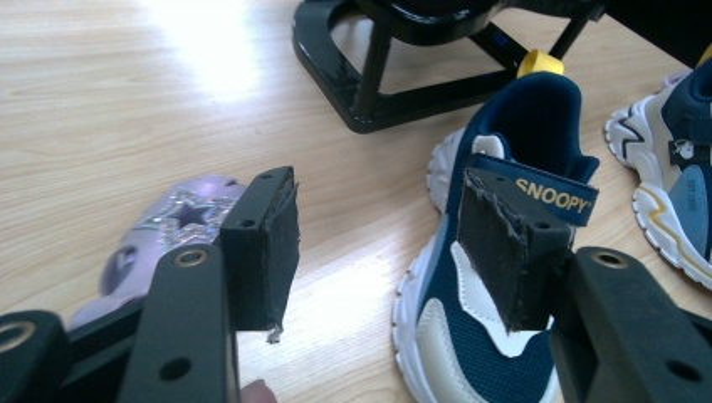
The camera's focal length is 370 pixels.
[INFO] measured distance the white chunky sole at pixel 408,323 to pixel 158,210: 14 cm
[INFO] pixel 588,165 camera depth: 20 cm
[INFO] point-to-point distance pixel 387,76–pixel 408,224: 18 cm
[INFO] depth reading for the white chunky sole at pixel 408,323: 20 cm
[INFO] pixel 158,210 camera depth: 18 cm
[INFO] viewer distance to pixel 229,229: 8 cm
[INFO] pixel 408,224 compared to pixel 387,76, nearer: Pixel 408,224
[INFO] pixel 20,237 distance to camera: 21 cm
